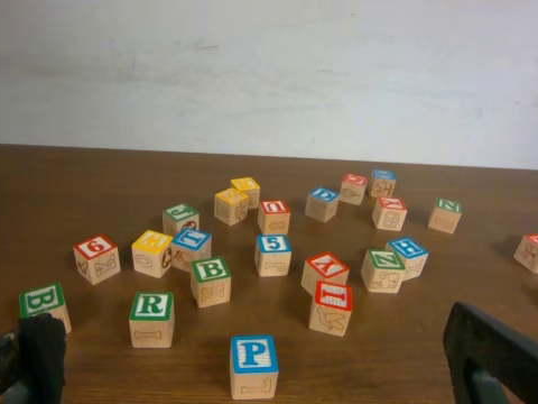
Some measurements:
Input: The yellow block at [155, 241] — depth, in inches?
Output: 14.0 in
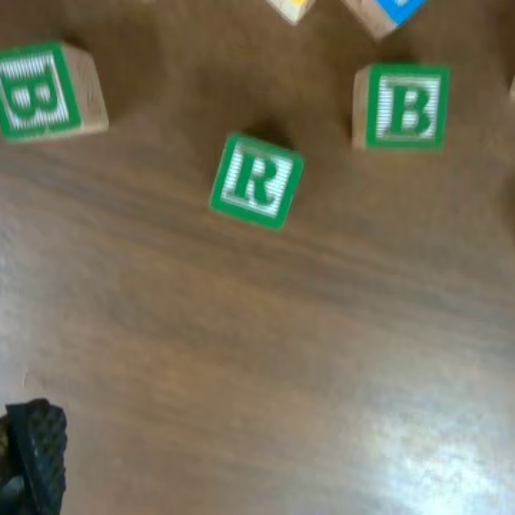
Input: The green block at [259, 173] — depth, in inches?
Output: 7.0 in
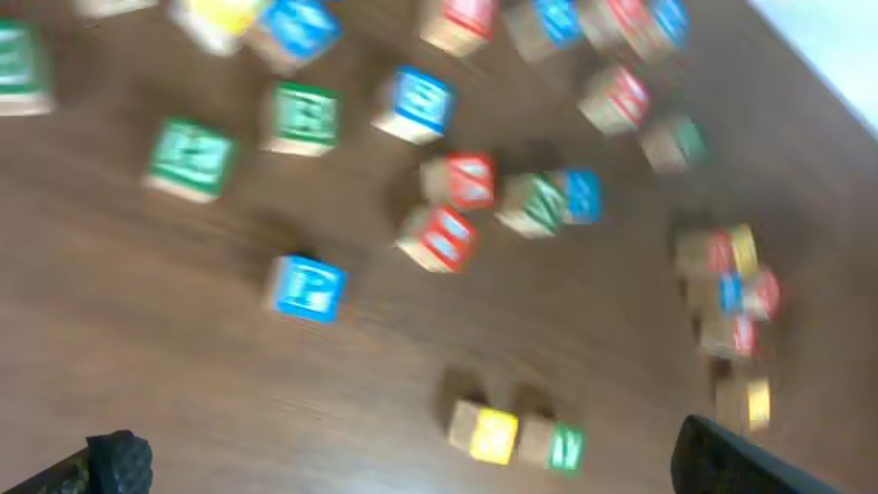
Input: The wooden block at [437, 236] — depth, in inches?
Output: 11.9 in
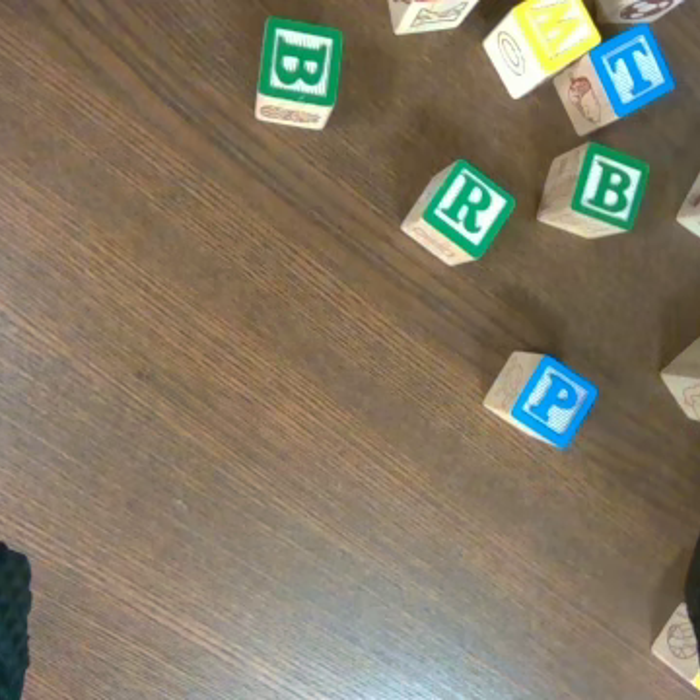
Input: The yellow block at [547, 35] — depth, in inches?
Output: 10.1 in
